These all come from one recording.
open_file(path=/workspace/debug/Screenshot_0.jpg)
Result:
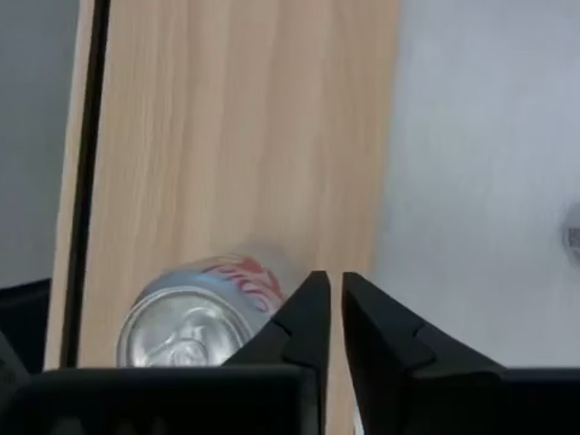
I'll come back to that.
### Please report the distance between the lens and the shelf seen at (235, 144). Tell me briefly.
It's 257 mm away.

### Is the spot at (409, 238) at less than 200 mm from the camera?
nope

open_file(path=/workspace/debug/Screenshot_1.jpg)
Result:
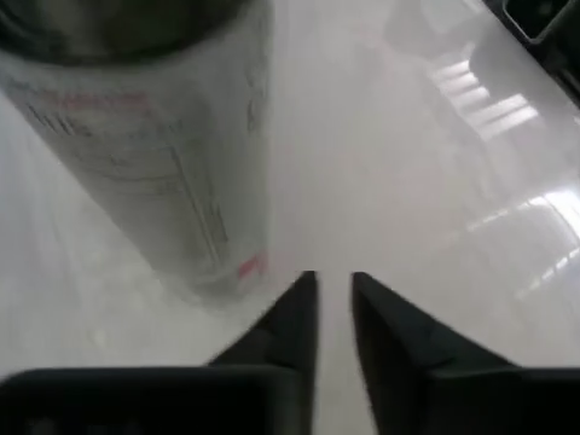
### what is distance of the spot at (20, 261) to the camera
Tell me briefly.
Somewhere near 208 mm.

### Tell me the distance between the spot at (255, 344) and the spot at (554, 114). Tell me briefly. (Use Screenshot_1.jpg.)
Somewhere around 324 mm.

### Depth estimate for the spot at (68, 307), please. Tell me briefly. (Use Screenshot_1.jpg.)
It's roughly 202 mm from the lens.

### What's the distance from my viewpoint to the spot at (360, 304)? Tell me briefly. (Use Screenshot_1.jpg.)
The depth is 90 mm.

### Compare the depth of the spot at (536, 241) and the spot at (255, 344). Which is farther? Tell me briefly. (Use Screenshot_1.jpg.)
That would be the spot at (536, 241).

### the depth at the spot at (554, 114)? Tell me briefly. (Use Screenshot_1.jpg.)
It's 293 mm away.

